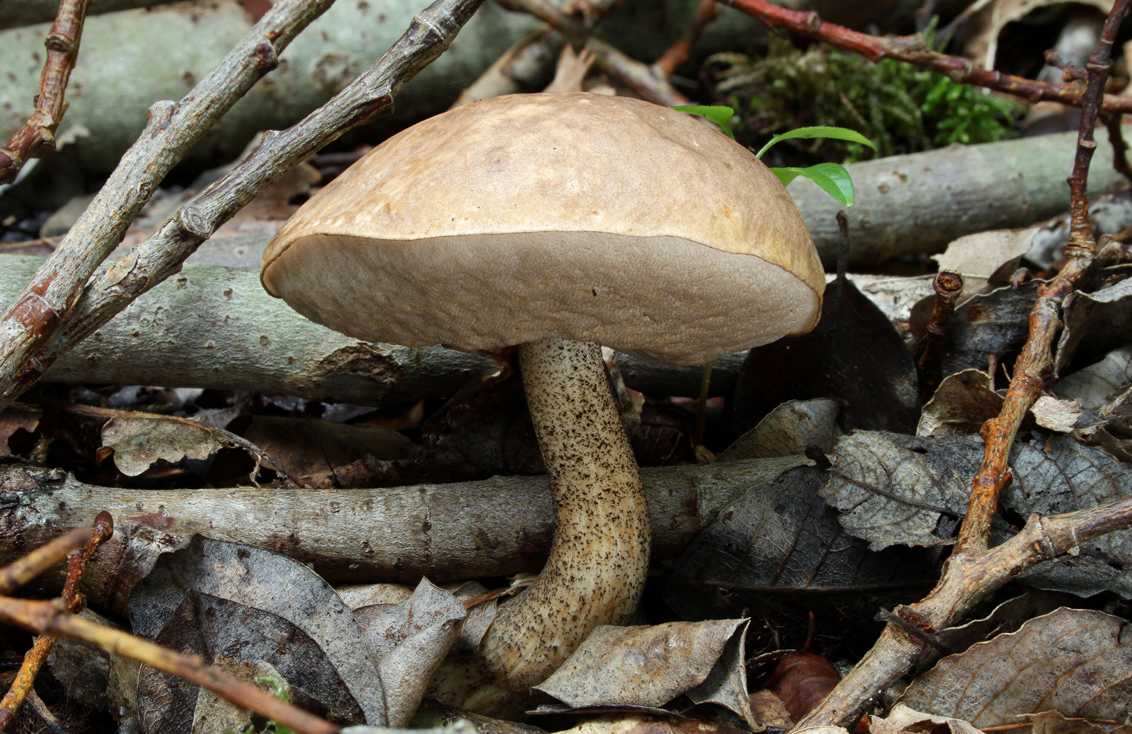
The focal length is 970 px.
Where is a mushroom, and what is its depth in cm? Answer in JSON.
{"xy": [556, 292], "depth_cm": 15.9}
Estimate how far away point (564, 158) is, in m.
0.147
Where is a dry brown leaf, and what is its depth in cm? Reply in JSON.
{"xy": [169, 442], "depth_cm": 20.5}
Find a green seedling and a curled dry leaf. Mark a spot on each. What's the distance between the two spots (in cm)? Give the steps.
Green seedling: pixel (815, 173), depth ≈ 18.7 cm
Curled dry leaf: pixel (789, 560), depth ≈ 18.1 cm
Offset across the image ≈ 7.4 cm
Depth offset = 18.7 - 18.1 = 0.6 cm
Straight-line distance = √(offset across the image² + depth offset²) = √(7.4² + 0.6²) = 7.4 cm
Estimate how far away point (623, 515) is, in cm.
18.7
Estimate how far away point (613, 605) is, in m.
0.185
